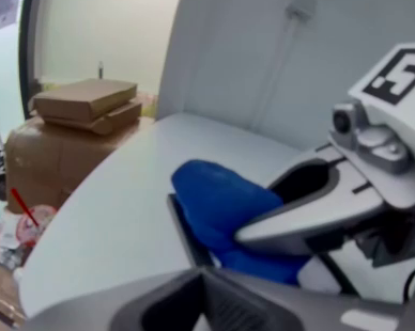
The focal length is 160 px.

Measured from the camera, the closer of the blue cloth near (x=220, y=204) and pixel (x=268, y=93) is the blue cloth near (x=220, y=204).
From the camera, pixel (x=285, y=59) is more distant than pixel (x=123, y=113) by 9 centimeters.
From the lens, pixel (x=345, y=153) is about 10 centimeters away.
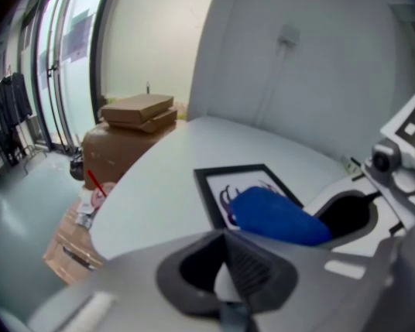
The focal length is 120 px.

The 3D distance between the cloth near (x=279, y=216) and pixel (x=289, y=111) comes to 62 centimeters.
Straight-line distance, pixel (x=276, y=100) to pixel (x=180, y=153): 53 centimeters.
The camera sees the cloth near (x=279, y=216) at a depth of 8 centimeters.
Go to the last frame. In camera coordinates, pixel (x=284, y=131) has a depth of 54 centimeters.
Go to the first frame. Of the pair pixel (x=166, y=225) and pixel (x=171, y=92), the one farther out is pixel (x=171, y=92).
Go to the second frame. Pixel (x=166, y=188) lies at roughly 16 centimeters from the camera.
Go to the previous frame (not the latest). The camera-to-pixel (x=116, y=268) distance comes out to 9 centimeters.
